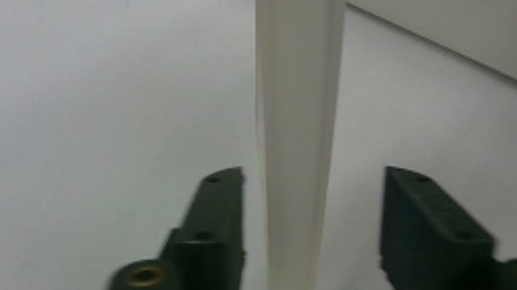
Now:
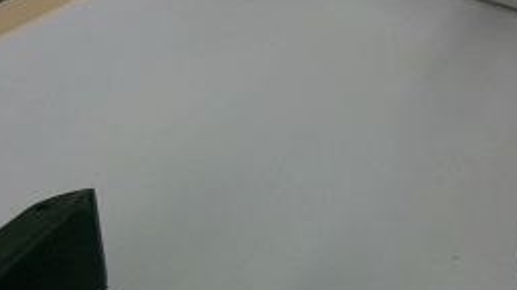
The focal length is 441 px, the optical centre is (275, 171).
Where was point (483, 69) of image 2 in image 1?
[386, 121]
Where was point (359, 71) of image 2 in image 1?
[237, 113]
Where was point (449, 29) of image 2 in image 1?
[357, 63]
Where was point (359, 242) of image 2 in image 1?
out of view
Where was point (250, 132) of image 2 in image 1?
[72, 193]
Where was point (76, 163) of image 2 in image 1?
out of view
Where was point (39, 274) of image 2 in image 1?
on the gripper
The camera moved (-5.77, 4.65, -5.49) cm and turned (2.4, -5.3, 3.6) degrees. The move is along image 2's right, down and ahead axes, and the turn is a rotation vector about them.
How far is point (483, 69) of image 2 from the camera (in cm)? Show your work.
In image 1: (386, 121)
Lens distortion: small
With the camera's turn undone = (386, 121) rotated by (-2.4, 5.3, -3.6) degrees = (427, 130)
Parallax in y = 130 - 69 = 61 px
Pixels from centre = 130 - 171 = -41 px
Depth = (focal length * move down - pixels from centre * move ahead) / parallax = (441 * 4.65 - (-41) * (-5.49)) / 61 = (2050.65 - 225.09) / 61 = 1825.56 / 61 = 29.9 cm
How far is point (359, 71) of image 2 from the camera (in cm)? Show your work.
In image 1: (237, 113)
Lens distortion: small
With the camera's turn undone = (237, 113) rotated by (-2.4, 5.3, -3.6) degrees = (275, 133)
Parallax in x = 275 - 359 = -84 px
Pixels from centre = 275 - 275 = 0 px
Depth = (focal length * move right - pixels from centre * move ahead) / parallax = (441 * (-5.77) - 0 * (-5.49)) / (-84) = (-2544.57 - 0) / (-84) = -2544.57 / (-84) = 30.3 cm
